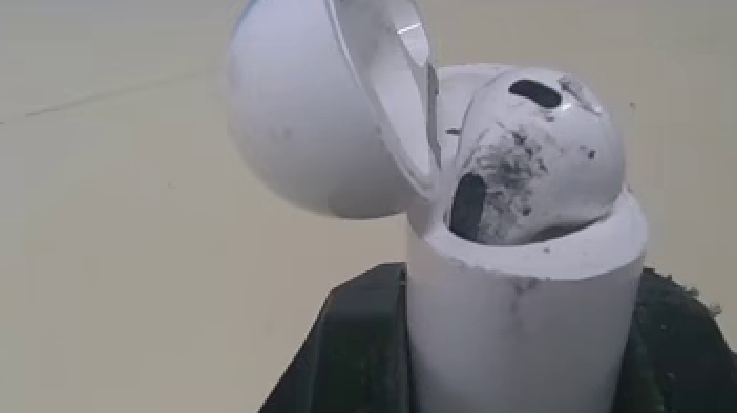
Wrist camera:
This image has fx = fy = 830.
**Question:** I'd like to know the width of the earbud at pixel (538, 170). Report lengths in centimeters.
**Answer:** About 1.3 cm.

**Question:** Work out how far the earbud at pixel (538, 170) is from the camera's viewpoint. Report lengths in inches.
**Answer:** About 2.5 in.

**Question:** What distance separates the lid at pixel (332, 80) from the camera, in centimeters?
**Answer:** About 6.3 cm.

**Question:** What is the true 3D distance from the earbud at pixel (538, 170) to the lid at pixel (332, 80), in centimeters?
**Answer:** About 1.7 cm.

